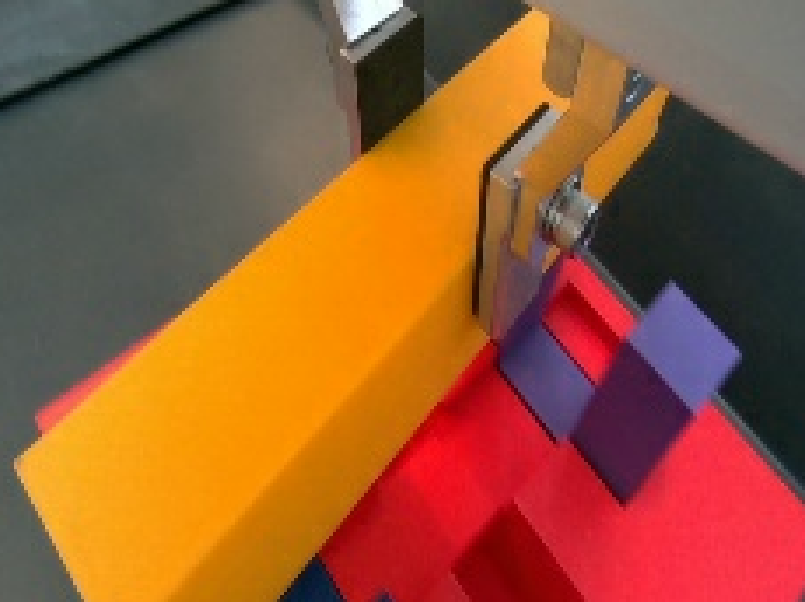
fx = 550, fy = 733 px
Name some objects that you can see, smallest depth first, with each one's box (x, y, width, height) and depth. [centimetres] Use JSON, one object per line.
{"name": "purple block", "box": [574, 284, 164, 216], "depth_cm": 18.4}
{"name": "dark blue block", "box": [500, 326, 95, 115], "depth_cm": 25.4}

